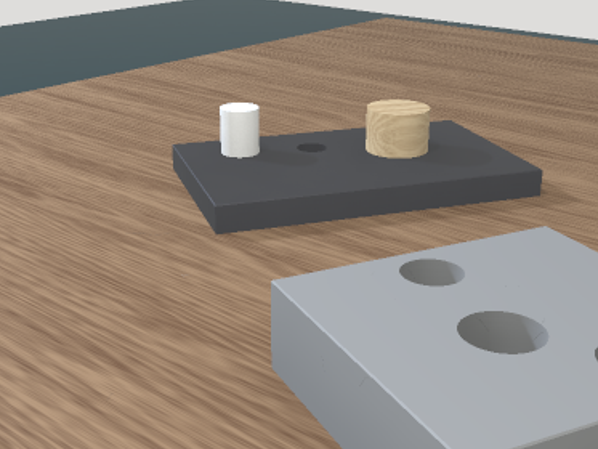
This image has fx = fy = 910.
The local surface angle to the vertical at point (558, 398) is 90°.
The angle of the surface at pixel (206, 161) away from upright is 90°.
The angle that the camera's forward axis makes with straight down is 68°.
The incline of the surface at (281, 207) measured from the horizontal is 89°.
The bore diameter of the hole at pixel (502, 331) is 0.024 m.
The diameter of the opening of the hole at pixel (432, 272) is 0.020 m.
